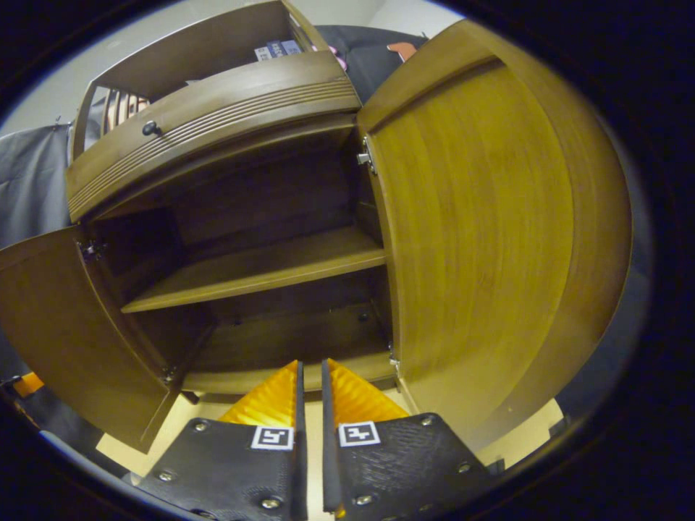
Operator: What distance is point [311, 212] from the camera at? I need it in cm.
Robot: 57.8 cm
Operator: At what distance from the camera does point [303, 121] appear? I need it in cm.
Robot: 23.8 cm
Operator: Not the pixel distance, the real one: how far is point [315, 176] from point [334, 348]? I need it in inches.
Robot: 19.5 in
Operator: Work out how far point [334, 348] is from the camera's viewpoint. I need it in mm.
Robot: 551 mm
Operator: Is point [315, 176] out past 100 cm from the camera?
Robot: No
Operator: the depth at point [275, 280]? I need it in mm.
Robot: 333 mm
